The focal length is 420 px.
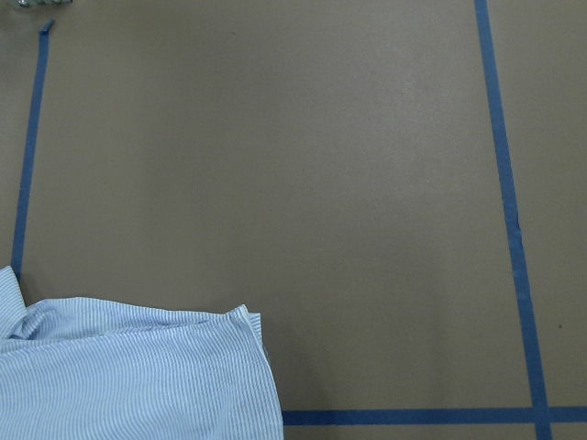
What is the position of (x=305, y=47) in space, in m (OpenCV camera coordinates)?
(0.010, -0.150, 0.370)

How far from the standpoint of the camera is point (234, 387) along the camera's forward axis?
30.6 cm

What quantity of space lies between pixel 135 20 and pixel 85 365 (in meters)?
0.308

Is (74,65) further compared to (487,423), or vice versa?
(74,65)

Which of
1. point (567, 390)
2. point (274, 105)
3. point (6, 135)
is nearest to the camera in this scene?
point (567, 390)

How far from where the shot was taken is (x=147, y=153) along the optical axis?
0.363 meters

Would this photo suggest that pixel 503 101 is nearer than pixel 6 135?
Yes

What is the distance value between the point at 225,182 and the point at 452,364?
8.61 inches

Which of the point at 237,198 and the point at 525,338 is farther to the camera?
the point at 237,198

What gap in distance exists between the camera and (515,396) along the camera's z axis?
11.24 inches

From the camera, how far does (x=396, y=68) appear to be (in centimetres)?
35.5

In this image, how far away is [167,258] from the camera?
339mm

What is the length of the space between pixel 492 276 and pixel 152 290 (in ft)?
0.843

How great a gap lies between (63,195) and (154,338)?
0.493ft

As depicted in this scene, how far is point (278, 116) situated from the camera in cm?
35.7

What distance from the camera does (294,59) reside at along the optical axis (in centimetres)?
36.9

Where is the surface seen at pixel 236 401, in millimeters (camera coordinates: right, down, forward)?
(-42, 131, 304)

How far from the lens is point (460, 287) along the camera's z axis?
12.08 inches

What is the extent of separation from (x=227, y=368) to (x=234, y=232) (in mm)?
103

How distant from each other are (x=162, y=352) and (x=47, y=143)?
21.5cm

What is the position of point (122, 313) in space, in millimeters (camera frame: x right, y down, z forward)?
(-134, 74, 331)

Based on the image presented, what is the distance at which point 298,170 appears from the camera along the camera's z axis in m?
0.344

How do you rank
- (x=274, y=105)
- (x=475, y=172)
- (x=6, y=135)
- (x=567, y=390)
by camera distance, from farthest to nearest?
(x=6, y=135), (x=274, y=105), (x=475, y=172), (x=567, y=390)
